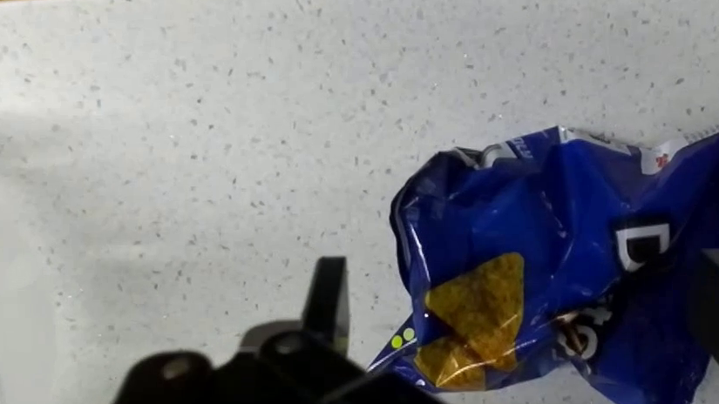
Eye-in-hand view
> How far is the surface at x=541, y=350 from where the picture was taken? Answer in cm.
24.3 centimeters.
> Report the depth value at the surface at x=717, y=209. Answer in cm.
22.4 centimeters.
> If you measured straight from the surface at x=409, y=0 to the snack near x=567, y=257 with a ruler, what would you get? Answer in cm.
12.1 centimeters.
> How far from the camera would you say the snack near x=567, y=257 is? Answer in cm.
23.7 centimeters.
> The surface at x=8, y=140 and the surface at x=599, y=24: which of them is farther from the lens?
The surface at x=8, y=140.
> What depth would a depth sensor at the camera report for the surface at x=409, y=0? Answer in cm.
26.0 centimeters.
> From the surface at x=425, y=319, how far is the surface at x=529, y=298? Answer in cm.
4.1 centimeters.
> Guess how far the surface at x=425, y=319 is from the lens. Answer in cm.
24.1 centimeters.
